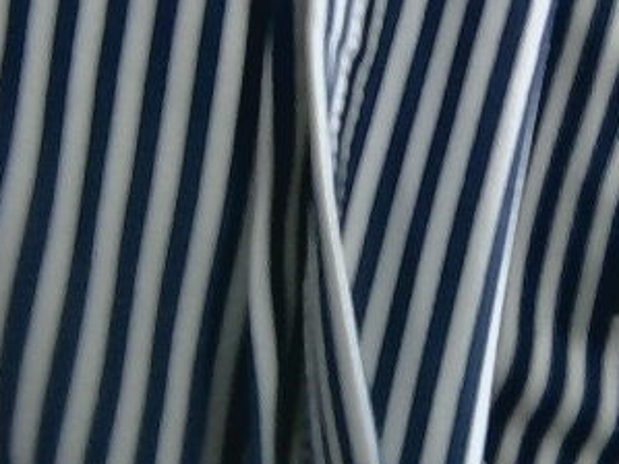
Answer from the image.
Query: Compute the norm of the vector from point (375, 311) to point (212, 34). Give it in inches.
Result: 1.7 inches
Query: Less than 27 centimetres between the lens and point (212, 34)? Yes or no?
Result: Yes
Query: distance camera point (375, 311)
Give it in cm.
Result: 13.4 centimetres
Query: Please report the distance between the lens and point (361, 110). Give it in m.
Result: 0.134 metres
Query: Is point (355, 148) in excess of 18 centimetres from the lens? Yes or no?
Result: No
